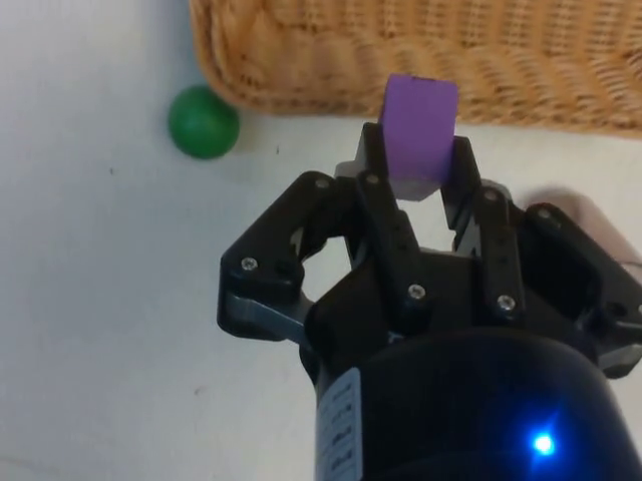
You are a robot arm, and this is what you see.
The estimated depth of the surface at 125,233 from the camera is 44cm.
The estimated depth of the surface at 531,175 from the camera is 43cm.
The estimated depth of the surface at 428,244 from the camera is 46cm.
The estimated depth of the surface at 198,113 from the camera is 36cm.
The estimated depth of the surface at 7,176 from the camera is 41cm.
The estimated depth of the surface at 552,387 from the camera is 11cm.
